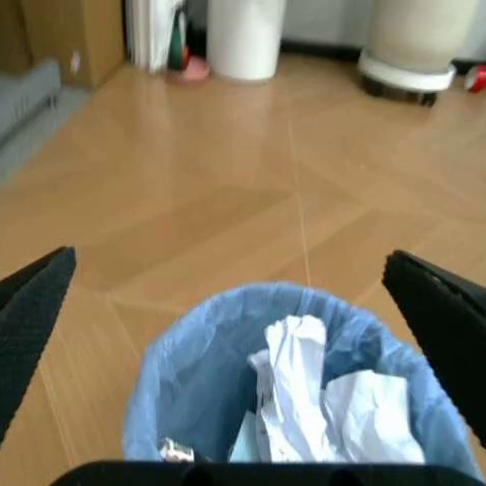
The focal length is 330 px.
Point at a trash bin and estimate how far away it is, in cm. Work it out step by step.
Pixel: (243, 27)
Edge pixels: (208, 40), (279, 40)
Size in pixels = 279 − 208 = 71 px
Real size ≈ 33.0 cm
Distance from the camera = focal length × real size ÷ size in pixels = 330 × 33.0 ÷ 71 = 153.4 cm
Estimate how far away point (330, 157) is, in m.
1.088
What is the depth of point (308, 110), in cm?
133.7
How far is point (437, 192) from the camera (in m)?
0.976
